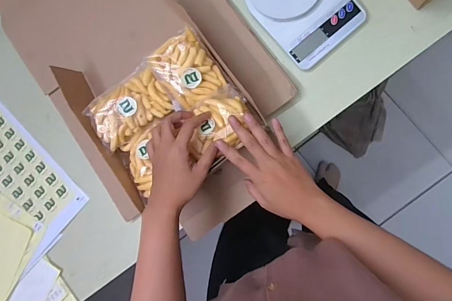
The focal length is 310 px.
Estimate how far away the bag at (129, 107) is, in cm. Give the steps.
Edges: (97, 135), (163, 86)
Real size ≈ 12.3 cm
Size in pixels = sqrt((163 - 97)^2 + (135 - 86)^2) = 82 px
Depth = focal length * real size / size in pixels = 310 * 12.3 / 82 = 46.5 cm
